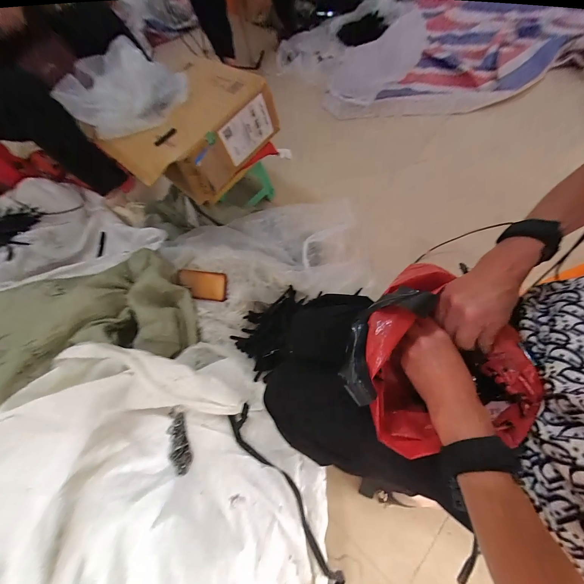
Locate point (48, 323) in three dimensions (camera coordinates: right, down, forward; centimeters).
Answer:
(-54.9, 7.2, 59.5)

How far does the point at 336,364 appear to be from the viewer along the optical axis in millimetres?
380

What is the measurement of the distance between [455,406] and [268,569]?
1.515 feet

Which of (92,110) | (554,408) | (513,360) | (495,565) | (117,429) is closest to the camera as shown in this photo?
(495,565)

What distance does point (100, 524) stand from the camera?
470 mm

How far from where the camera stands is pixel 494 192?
156.6 cm

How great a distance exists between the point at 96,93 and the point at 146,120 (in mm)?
132

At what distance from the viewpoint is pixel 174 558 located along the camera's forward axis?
44.9 centimetres

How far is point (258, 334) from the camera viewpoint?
700 millimetres

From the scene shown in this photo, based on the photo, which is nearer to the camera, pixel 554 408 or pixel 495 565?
pixel 495 565

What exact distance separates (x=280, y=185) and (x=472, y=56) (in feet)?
2.850

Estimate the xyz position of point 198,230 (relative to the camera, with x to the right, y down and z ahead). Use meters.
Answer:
(-0.287, -0.189, 0.806)

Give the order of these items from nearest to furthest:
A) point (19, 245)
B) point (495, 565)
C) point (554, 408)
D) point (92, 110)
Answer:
point (495, 565) → point (554, 408) → point (92, 110) → point (19, 245)

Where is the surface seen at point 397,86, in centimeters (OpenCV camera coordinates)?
(41.8, -81.7, 104.7)

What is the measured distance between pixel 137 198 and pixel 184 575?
111.0 centimetres

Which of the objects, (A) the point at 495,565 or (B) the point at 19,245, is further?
(B) the point at 19,245

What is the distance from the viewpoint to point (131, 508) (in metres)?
0.487

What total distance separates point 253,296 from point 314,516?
49.6 cm

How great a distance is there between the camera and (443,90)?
101.9 centimetres

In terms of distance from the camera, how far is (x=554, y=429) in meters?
0.261

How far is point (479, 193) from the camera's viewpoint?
158.3cm

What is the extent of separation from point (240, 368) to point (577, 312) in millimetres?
584

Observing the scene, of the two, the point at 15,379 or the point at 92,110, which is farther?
the point at 92,110
